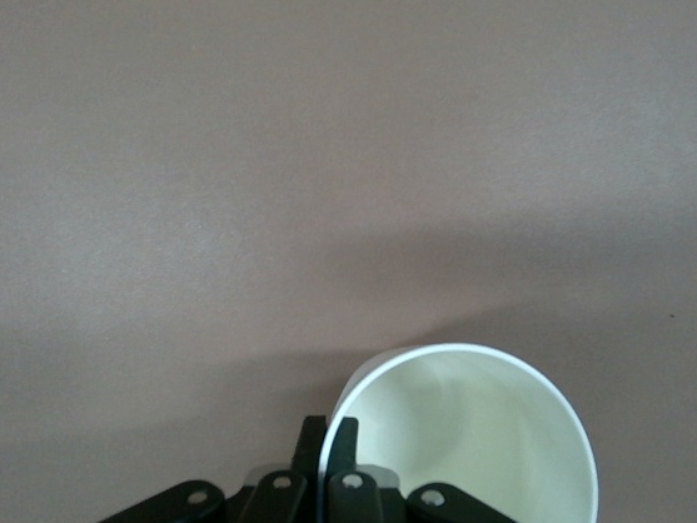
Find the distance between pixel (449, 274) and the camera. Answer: 22.9 centimetres
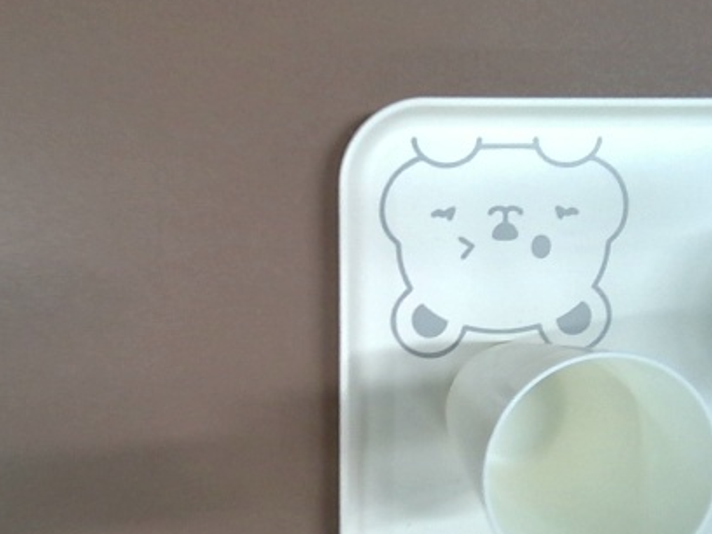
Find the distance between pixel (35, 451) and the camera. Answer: 27.0 centimetres
